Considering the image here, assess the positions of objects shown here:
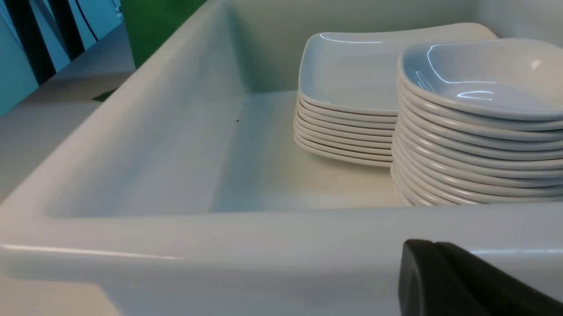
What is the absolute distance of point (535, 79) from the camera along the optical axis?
0.27 m

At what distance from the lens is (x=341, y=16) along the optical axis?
0.56m

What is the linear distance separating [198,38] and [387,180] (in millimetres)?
254

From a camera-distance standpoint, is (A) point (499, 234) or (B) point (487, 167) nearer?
(A) point (499, 234)

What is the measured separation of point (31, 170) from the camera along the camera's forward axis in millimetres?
509

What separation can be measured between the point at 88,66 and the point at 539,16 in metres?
0.83

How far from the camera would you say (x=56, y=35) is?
105.1 cm

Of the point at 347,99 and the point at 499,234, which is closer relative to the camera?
the point at 499,234

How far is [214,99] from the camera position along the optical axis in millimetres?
465

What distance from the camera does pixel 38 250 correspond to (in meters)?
0.16

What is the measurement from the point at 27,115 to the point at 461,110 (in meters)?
0.69

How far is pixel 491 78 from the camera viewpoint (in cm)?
28.8

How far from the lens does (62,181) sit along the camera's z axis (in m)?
0.21

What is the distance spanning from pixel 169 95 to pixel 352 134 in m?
0.17

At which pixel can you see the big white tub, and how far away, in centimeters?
(176,237), 16.3 centimeters

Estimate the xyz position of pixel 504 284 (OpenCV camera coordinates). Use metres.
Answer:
(0.050, 0.027, 0.089)

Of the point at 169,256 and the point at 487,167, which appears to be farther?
the point at 487,167

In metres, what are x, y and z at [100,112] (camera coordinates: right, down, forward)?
(-0.125, -0.035, 0.275)
